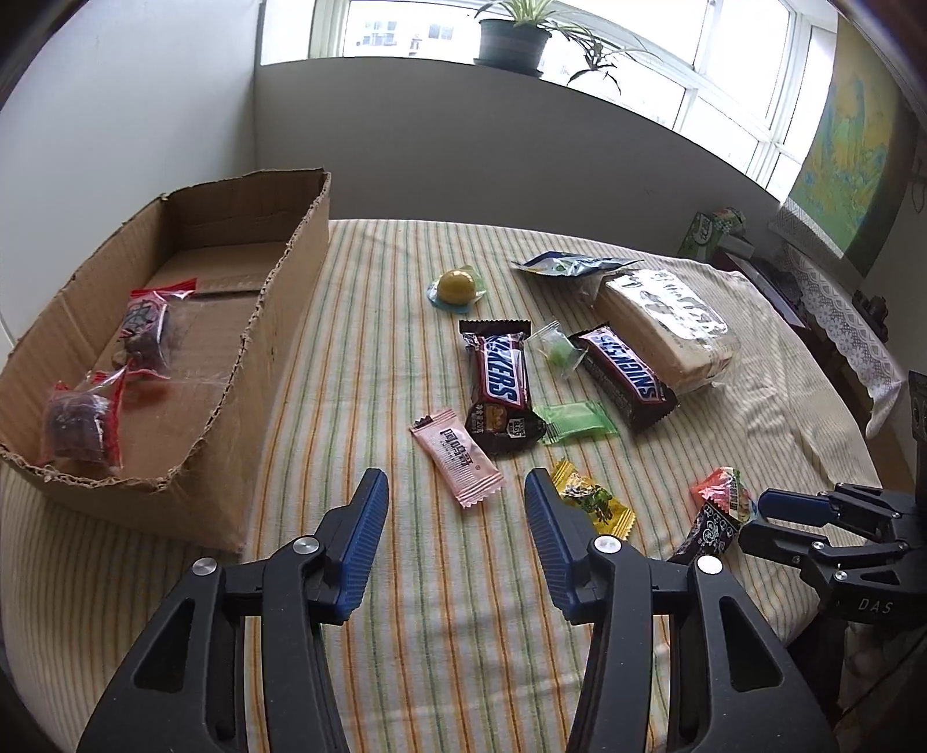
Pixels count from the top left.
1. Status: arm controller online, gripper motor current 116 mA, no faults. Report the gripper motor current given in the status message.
116 mA
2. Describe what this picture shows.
Black robot grippers reach over a striped tablecloth scattered with wrapped sweets and snacks, beside a cardboard box holding two red-edged packets, with windows and a potted plant behind.
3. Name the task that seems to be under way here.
sorting snacks into a box
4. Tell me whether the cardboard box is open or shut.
The cardboard box is open at the top.
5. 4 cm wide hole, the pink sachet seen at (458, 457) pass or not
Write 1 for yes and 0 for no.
1
